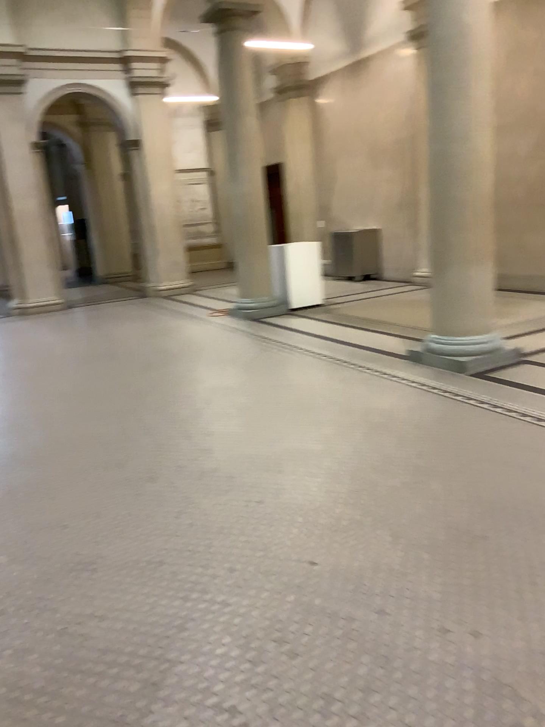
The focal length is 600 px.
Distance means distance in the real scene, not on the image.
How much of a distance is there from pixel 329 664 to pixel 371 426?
226 cm

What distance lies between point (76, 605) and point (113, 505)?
863 millimetres

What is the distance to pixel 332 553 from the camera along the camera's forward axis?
2.67 metres

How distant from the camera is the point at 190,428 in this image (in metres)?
4.39

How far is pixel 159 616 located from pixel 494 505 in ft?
5.50

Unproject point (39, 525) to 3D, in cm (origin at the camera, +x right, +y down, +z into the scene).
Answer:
(-120, 88, 313)

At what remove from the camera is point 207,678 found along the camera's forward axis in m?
1.99

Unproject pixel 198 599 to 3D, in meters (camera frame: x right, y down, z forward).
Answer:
(-0.29, 0.97, 2.41)

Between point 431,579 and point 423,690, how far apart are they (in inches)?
23.4

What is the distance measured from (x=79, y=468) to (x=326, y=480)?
1592 mm

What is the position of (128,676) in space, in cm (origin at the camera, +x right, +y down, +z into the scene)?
(-48, 108, 204)

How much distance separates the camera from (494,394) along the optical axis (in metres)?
4.58

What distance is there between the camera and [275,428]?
4.27m

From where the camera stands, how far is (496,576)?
242 cm

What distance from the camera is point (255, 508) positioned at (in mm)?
3123

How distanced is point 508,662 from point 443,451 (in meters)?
1.73

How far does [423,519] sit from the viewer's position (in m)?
2.88

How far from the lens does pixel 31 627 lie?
2.33 meters
